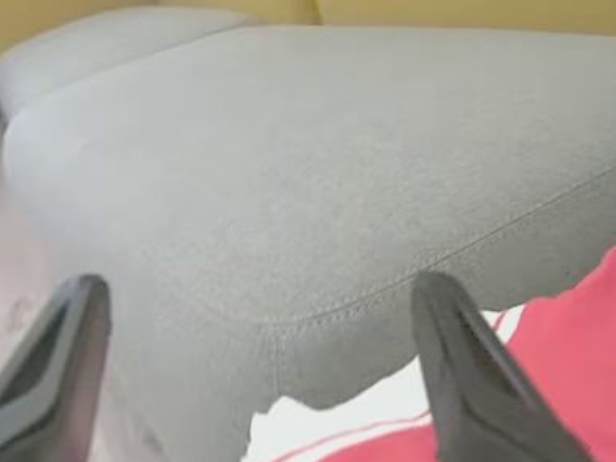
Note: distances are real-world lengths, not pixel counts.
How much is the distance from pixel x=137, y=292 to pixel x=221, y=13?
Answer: about 52.9 inches
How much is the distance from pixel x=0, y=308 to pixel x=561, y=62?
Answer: about 44.2 inches
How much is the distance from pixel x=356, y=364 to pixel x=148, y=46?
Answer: about 51.4 inches
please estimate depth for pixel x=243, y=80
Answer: about 36.6 inches
